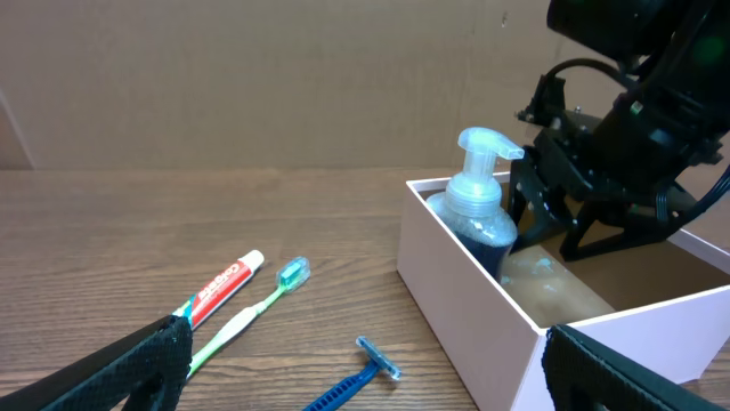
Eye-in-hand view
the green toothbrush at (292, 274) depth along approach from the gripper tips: 21.6 centimeters
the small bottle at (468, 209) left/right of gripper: Right
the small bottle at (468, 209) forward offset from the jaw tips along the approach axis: 18.2 centimeters
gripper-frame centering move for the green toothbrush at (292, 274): Left by 7.0 centimeters, then down by 14.0 centimeters
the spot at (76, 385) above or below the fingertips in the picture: Below
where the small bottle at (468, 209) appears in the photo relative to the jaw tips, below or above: Above
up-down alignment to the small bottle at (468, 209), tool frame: Down by 5.4 centimeters
